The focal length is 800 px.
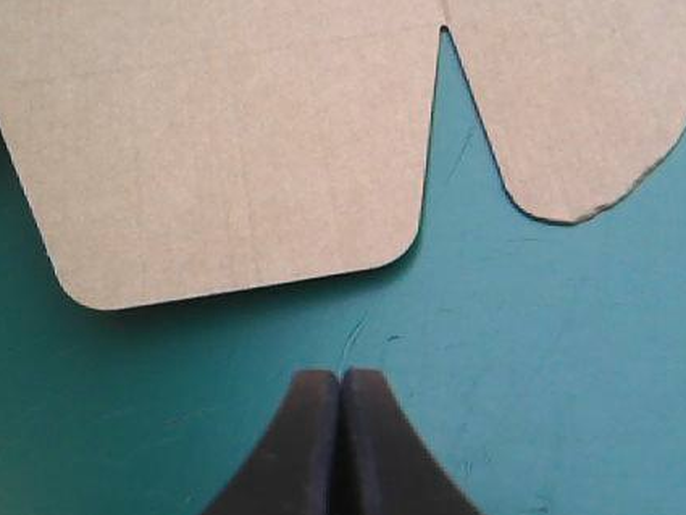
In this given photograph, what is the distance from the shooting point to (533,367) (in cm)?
26.3

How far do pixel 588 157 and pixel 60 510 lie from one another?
0.219 metres

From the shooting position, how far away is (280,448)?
9.4cm

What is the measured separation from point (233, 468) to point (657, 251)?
0.522 feet

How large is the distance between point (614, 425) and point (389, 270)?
88 millimetres

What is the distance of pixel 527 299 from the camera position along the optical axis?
0.891 feet

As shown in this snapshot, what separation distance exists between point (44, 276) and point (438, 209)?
15.2 cm

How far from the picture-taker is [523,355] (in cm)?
26.5

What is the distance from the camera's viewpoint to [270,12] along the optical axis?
0.328 metres

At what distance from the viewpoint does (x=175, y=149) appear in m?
0.295

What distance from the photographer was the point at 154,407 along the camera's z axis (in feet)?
0.918

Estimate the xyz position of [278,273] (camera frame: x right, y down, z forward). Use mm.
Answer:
(-22, 6, 274)

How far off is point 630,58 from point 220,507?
0.870 ft

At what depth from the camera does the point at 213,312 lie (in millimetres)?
289

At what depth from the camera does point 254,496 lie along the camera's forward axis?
0.277ft

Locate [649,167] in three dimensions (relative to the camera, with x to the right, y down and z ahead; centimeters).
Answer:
(10.7, -3.2, 28.1)

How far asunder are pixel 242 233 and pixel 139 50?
0.094 metres

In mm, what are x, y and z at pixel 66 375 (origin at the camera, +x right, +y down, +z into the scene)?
(-100, 42, 290)
